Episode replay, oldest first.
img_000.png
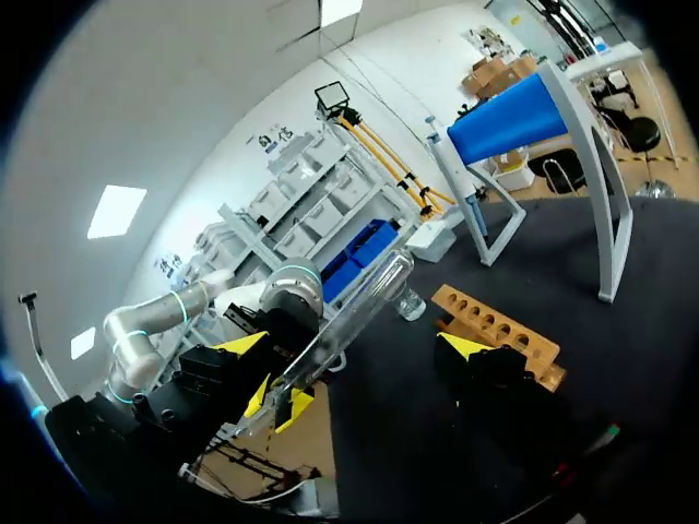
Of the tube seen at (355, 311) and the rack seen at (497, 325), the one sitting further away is the rack.
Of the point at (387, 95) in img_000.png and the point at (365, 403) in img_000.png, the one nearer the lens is the point at (365, 403) in img_000.png.
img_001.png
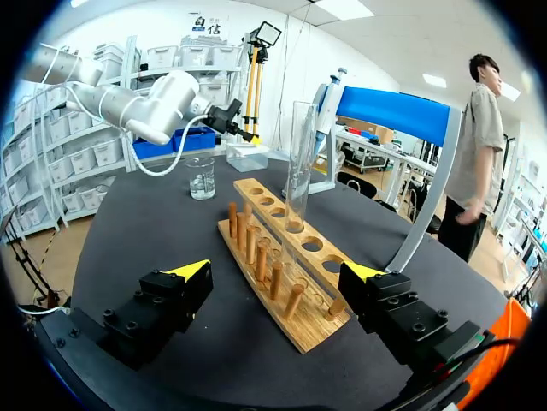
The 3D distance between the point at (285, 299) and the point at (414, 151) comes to 20 feet.
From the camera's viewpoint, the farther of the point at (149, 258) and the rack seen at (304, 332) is the point at (149, 258).
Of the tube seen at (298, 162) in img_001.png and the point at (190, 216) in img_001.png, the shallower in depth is the tube seen at (298, 162) in img_001.png.
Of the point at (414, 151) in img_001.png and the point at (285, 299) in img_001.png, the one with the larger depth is the point at (414, 151) in img_001.png.
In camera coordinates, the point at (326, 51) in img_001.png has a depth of 8 feet.
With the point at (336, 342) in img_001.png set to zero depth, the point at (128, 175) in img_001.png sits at 1 foot.
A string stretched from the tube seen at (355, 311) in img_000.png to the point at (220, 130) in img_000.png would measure 9 feet.
